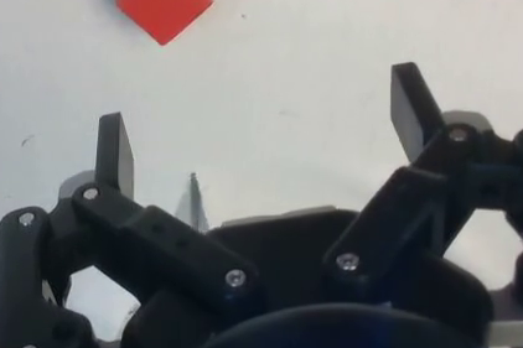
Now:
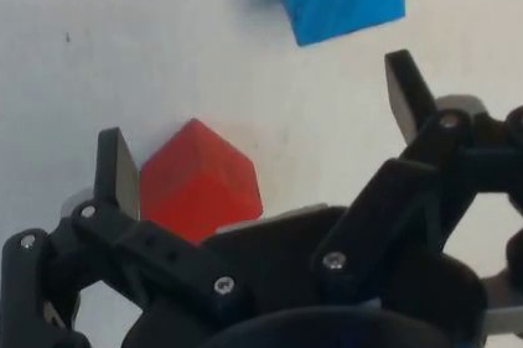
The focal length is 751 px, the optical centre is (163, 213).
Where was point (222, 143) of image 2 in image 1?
out of view
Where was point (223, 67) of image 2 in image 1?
out of view
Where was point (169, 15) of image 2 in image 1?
out of view
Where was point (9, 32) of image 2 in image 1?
out of view
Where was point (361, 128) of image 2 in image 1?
out of view
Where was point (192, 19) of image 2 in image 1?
out of view
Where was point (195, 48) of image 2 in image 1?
out of view
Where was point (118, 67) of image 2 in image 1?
out of view
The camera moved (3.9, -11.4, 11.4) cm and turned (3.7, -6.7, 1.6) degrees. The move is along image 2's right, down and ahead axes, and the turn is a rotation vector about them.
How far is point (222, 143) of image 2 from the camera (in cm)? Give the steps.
Match in image 1: out of view, so can't triangulate
Estimated depth ≈ 43.3 cm
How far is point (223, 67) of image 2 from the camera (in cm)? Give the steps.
Match in image 1: out of view, so can't triangulate
Estimated depth ≈ 40.9 cm
